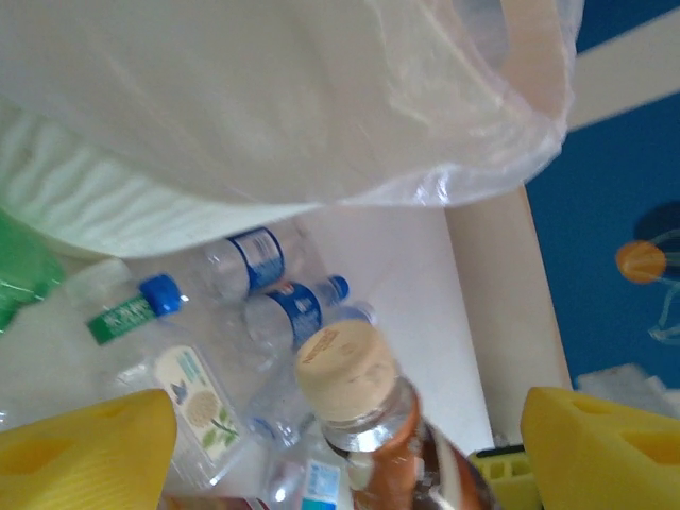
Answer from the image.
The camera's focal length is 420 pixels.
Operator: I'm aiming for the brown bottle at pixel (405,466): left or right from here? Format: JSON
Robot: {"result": "right"}
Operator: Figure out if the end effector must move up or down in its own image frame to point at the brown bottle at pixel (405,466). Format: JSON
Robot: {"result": "down"}
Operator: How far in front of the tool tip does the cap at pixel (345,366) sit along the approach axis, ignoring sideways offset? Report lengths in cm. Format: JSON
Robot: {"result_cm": 3.3}
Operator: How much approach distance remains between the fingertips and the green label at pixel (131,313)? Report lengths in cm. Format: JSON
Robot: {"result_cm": 15.9}
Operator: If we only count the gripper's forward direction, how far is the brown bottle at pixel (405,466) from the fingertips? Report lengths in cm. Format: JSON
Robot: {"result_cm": 2.6}
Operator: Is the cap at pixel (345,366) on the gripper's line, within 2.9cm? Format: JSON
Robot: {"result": true}
